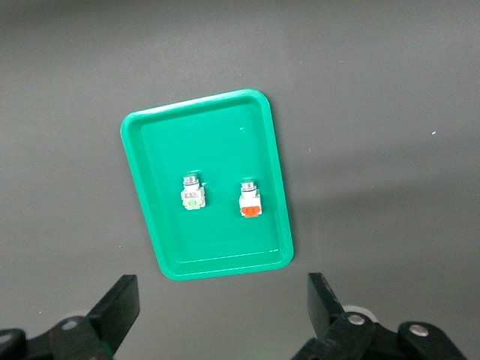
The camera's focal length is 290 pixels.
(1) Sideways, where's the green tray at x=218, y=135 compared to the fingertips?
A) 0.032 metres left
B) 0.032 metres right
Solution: A) 0.032 metres left
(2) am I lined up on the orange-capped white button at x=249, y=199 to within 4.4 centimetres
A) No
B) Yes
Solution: B) Yes
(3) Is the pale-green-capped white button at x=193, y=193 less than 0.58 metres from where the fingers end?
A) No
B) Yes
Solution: B) Yes
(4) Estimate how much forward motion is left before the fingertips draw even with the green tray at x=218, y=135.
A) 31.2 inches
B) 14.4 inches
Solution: B) 14.4 inches
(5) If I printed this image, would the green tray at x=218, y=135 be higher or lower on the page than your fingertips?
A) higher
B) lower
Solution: A) higher
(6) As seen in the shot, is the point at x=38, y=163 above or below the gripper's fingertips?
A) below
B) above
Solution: B) above
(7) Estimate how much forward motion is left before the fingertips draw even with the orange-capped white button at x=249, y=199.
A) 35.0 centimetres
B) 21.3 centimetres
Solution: A) 35.0 centimetres
